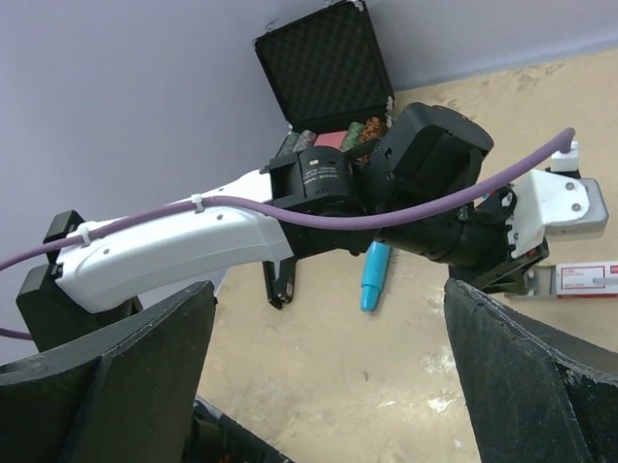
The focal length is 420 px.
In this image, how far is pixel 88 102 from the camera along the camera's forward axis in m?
0.757

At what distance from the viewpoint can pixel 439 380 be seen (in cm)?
50.0

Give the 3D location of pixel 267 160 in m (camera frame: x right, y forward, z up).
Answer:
(-0.099, 1.023, 0.169)

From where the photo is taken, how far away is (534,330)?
0.093m

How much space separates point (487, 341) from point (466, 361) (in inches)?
0.72

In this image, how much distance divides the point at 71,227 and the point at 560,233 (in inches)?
15.44

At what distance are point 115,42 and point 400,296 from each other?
673 millimetres

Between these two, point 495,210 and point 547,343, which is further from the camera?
point 495,210

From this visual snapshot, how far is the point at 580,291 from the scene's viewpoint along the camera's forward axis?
44.1 centimetres

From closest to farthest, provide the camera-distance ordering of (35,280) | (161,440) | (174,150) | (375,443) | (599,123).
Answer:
1. (161,440)
2. (35,280)
3. (375,443)
4. (599,123)
5. (174,150)

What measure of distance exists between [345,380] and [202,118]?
2.013 ft

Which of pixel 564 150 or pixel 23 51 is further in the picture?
pixel 23 51

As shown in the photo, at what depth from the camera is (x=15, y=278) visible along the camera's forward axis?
0.701 meters

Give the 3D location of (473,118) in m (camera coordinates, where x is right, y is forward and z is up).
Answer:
(0.277, 0.698, 0.191)

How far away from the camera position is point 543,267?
0.488 metres

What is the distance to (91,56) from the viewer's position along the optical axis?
2.479 feet

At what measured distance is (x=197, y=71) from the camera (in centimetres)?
88.9

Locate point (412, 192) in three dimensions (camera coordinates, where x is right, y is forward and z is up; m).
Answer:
(0.078, 0.318, 0.030)

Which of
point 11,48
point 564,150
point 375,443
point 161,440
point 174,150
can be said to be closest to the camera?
point 161,440

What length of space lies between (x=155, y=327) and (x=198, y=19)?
92.8 cm

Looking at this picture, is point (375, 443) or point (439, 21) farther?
point (439, 21)

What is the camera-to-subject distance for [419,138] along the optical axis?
11.63 inches

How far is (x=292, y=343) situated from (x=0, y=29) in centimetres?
66.4
